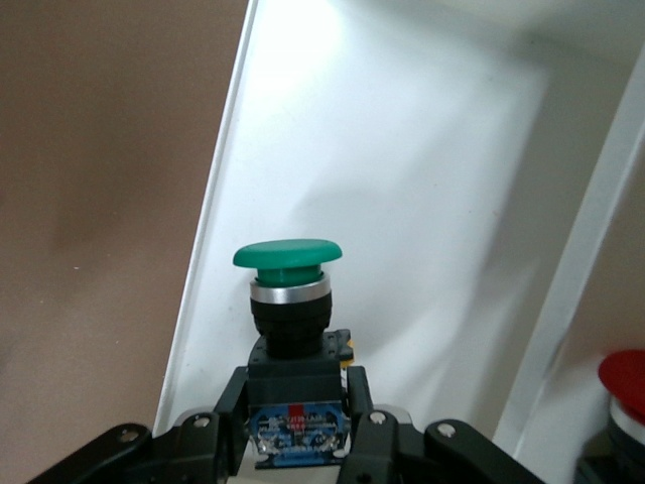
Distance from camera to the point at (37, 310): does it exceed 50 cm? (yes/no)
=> No.
